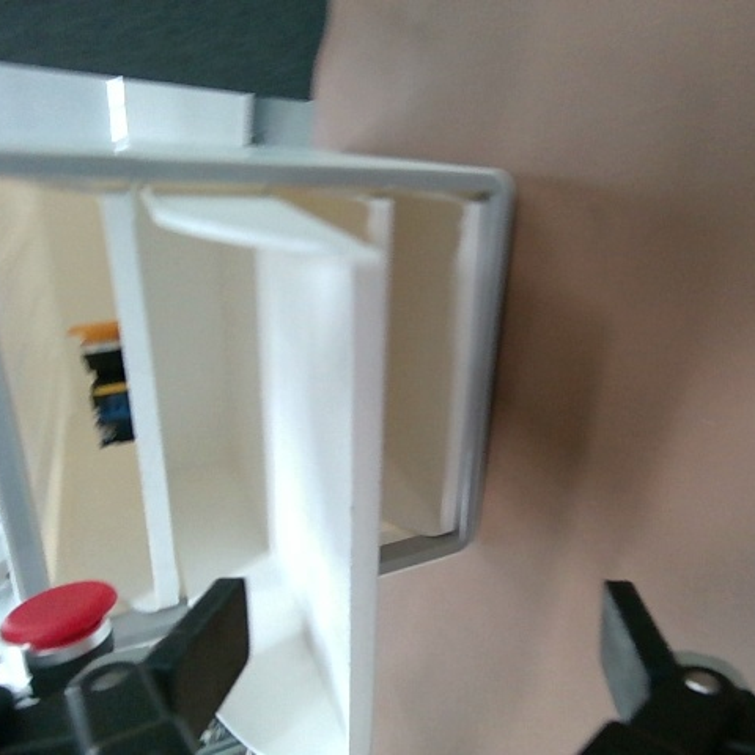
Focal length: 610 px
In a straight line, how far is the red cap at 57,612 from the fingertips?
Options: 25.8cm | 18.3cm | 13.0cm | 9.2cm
18.3cm

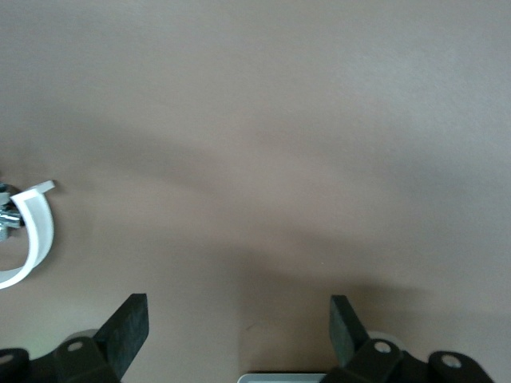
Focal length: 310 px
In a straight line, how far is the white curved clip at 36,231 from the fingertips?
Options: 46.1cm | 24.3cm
24.3cm

